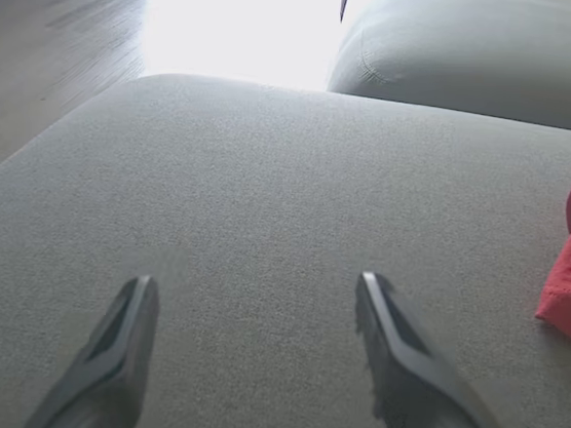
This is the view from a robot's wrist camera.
Let me know the depth of pixel (x=70, y=83). Answer: 135.6 centimetres from the camera.
Which object has the greater depth, pixel (x=86, y=281) or pixel (x=351, y=409)? Answer: Pixel (x=86, y=281) sits farther back.
Looking at this photo, what's the depth of pixel (x=268, y=377)? Answer: Maybe 21.1 centimetres.
